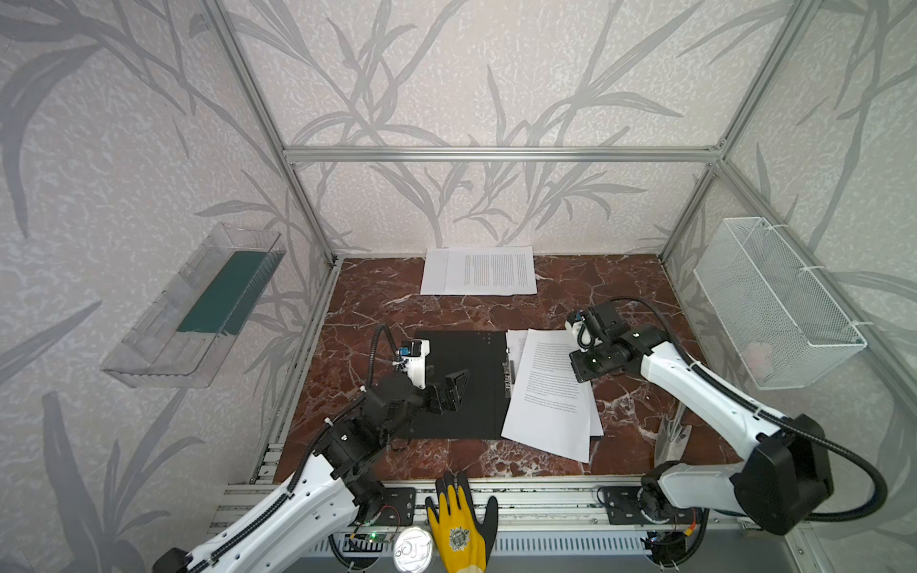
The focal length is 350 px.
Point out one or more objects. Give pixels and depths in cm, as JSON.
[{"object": "white wire mesh basket", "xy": [792, 333], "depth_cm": 62.9}, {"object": "silver metal folder clip", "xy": [507, 366], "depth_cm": 96.0}]
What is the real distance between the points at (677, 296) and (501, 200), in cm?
67.3
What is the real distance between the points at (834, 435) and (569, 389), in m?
0.516
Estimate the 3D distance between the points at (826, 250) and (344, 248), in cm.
130.1
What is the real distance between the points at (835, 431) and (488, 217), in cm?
96.6
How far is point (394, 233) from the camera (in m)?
1.203
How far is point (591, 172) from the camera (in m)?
1.037
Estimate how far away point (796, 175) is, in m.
0.769
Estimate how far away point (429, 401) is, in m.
0.662
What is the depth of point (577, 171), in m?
1.038
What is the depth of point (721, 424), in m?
0.470
